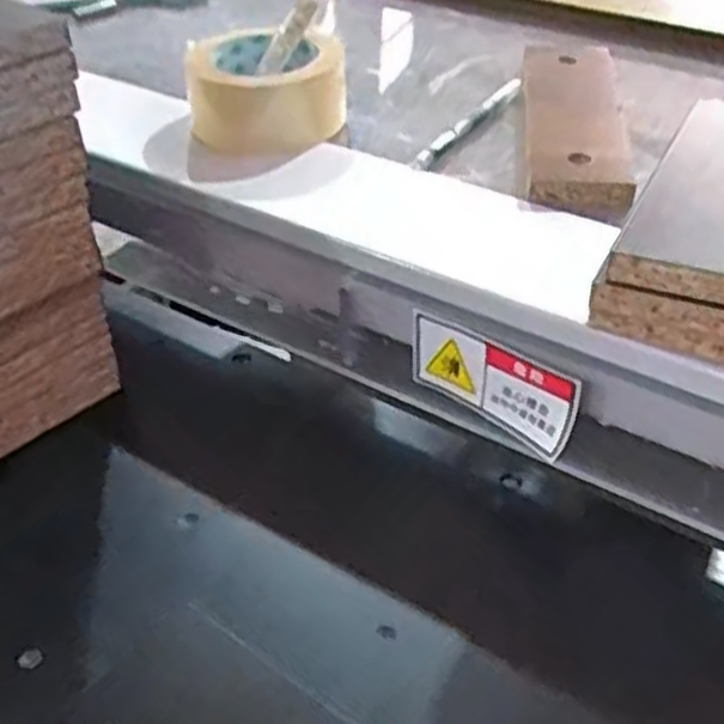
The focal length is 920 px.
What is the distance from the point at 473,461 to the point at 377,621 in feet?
0.415

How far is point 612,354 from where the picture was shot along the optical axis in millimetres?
442

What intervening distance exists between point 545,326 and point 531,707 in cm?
17.9

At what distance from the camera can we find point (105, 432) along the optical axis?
58.8 cm

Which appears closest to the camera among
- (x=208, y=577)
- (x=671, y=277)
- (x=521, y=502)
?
(x=671, y=277)

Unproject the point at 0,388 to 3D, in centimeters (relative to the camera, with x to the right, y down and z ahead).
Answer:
(-20.7, 1.5, 52.7)

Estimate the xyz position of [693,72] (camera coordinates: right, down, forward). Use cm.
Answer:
(25.6, -22.4, 70.9)

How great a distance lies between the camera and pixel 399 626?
451 mm

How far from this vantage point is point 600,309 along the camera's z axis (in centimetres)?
43.0

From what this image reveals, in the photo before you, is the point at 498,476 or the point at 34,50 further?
the point at 498,476

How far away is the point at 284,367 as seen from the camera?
59.7 centimetres

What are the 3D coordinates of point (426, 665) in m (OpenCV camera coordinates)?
(0.030, 0.142, 0.427)

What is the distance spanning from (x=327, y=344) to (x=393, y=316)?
62 millimetres

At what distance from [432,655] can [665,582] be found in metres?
0.130

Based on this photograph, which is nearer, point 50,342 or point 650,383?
point 650,383

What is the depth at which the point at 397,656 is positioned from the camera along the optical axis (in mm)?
431

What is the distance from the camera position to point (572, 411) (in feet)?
1.501

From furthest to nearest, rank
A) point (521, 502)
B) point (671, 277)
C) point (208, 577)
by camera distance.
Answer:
point (521, 502) > point (208, 577) > point (671, 277)

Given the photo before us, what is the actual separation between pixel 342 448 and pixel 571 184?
21.1 centimetres

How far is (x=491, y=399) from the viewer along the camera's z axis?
493 millimetres

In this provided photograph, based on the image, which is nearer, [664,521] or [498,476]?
[664,521]

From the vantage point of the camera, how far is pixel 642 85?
66.8 centimetres

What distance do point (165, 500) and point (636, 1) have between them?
28.89 inches
